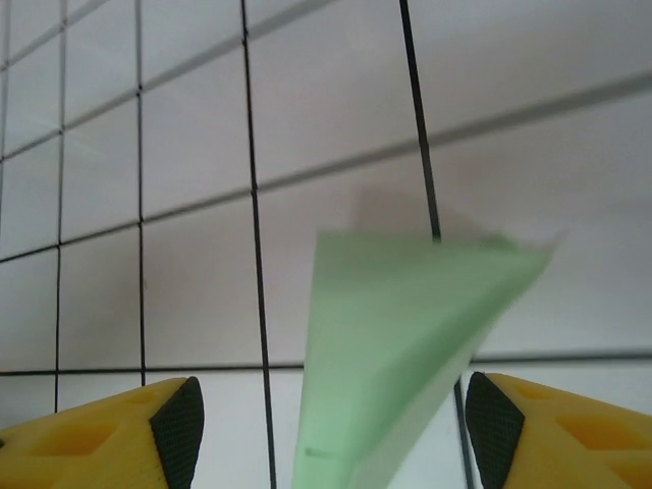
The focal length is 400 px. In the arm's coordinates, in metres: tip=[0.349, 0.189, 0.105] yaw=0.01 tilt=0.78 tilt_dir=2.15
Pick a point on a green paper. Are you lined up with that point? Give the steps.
Green paper: pixel (403, 308)
Where the gripper would land if it went straight down: (437, 357)
Offset right in the image ≈ -0.015 m
Offset up in the image ≈ 0.022 m
Image right, in the arm's axes = (cos(yaw), sin(yaw)) = (cos(0.01), sin(0.01)) = (1.000, 0.010)
Image up, in the arm's axes = (-sin(yaw), cos(yaw)) = (-0.010, 1.000)
Move = offset right * image right + offset up * image up = -0.015 * (1.000, 0.010) + 0.022 * (-0.010, 1.000) = (-0.015, 0.022) m
Goal = tip + move = (0.349, 0.189) + (-0.015, 0.022) = (0.334, 0.211) m
Distance to move = sqrt((-0.015)^2 + 0.022^2) = 0.027 m
Lined up (within 0.02 m)? 0.027 >= 0.02, so no
